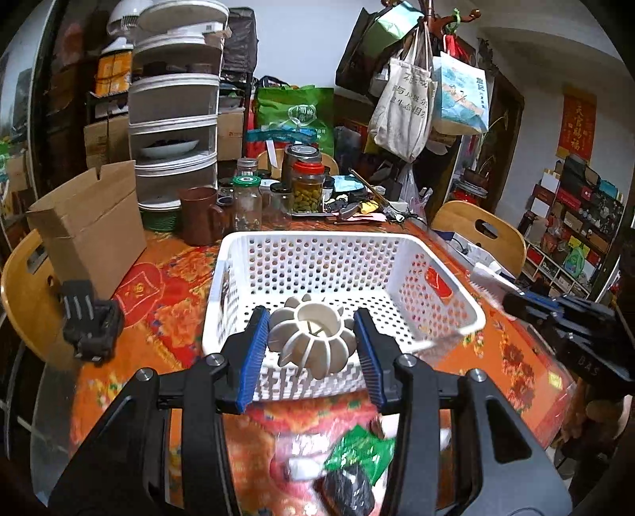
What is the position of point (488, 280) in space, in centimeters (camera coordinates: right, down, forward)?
(14.4, 2.4, 15.8)

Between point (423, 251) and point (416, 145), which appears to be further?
point (416, 145)

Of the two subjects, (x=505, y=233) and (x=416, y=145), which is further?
(x=416, y=145)

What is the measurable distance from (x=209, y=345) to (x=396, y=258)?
1.069 ft

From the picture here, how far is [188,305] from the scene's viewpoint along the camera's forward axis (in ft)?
1.18

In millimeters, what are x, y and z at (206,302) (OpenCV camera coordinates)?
(-173, 87, 374)

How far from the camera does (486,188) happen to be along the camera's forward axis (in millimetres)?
1825

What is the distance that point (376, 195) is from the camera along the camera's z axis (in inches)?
28.92

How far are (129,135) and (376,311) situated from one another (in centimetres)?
65.0

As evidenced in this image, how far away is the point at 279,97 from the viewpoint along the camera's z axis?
0.97 m

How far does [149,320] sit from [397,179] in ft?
3.36

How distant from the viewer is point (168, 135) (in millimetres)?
468

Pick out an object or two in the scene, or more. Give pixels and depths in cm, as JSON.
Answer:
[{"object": "white ribbed ball", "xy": [311, 339], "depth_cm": 10.2}, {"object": "white basket", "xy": [405, 279], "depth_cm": 39.9}, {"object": "green packet", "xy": [359, 448], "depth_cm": 19.5}]

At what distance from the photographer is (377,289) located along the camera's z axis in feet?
1.40

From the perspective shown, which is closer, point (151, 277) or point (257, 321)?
point (257, 321)

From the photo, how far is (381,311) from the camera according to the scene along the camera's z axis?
0.39 m

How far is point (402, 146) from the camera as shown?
2.767ft

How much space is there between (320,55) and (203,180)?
1166mm
